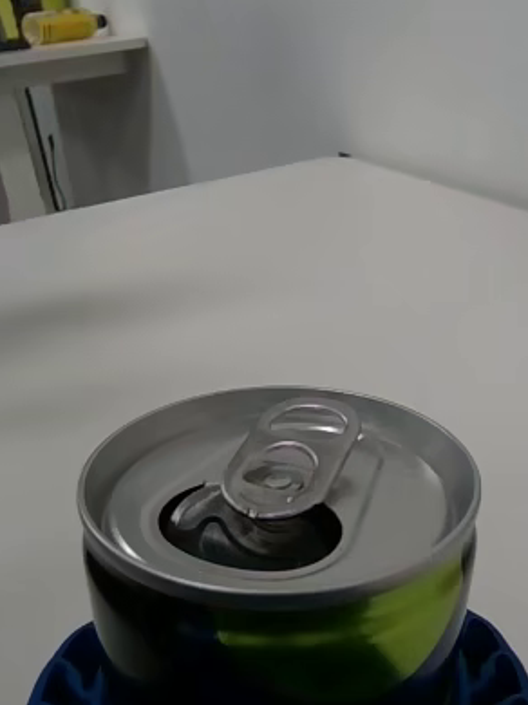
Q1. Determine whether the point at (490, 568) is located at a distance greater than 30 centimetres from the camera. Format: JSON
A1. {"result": false}

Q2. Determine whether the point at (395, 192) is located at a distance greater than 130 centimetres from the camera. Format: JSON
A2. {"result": false}

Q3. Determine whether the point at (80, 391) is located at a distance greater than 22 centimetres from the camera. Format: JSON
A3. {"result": true}

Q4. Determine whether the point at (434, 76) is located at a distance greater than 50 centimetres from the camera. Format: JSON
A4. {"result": true}

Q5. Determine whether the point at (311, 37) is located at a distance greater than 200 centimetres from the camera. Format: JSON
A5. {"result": false}

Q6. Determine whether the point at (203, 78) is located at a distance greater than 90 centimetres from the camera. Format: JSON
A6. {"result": true}

